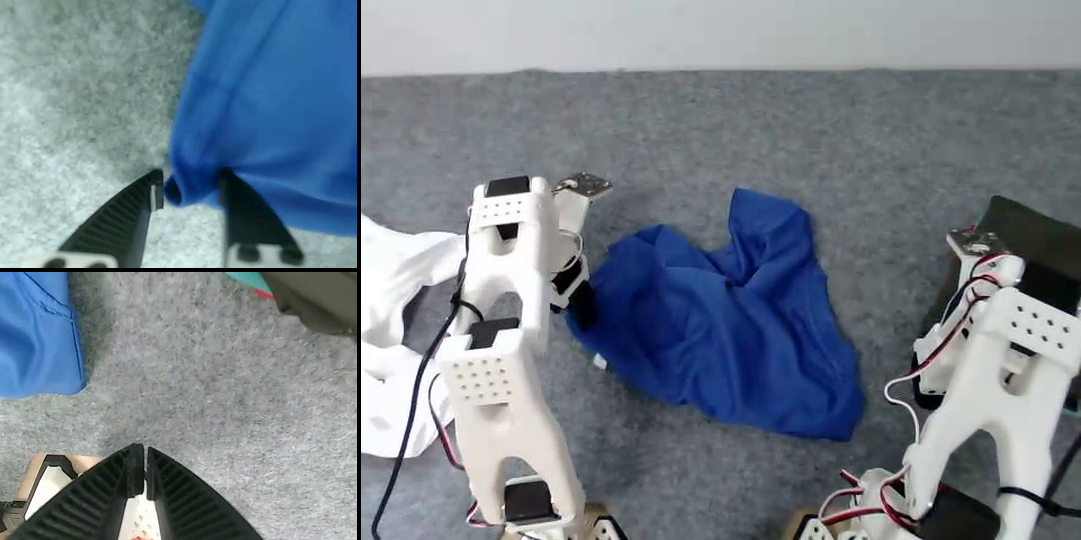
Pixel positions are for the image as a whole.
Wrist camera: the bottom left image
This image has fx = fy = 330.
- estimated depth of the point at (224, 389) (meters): 0.193
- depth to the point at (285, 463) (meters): 0.221
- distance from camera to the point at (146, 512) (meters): 0.241
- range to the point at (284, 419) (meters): 0.202
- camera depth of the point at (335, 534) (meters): 0.258
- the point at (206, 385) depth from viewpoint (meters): 0.192
